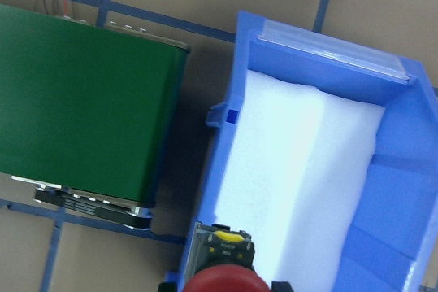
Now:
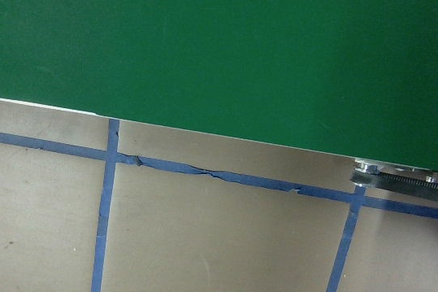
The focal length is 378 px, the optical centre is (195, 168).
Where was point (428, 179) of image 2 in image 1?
[72, 194]
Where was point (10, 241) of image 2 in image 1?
out of view
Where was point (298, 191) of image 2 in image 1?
[9, 207]
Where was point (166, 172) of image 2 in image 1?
out of view
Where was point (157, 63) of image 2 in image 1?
out of view
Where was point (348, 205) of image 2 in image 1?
[52, 221]
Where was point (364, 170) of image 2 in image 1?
[42, 189]
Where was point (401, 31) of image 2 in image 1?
[33, 79]
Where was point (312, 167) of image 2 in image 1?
[20, 187]
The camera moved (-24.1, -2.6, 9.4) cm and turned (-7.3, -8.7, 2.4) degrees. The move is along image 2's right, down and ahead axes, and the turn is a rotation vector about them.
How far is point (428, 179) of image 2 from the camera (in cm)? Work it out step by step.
Same point in image 1: (72, 194)
Lens distortion: small
With the camera's turn undone = (72, 194) rotated by (7.3, 8.7, -2.4) degrees = (133, 149)
Disparity in x = 133 - 428 = -295 px
Pixels from centre = 133 - 195 = -62 px
Depth = (focal length * move right - pixels from centre * move ahead) / disparity = (378 * (-24.1) - (-62) * 9.4) / (-295) = (-9109.8 - (-582.8)) / (-295) = -8527 / (-295) = 28.9 cm
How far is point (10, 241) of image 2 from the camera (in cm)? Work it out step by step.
Same point in image 1: out of view, so can't triangulate
Depth by eye: about 39.3 cm
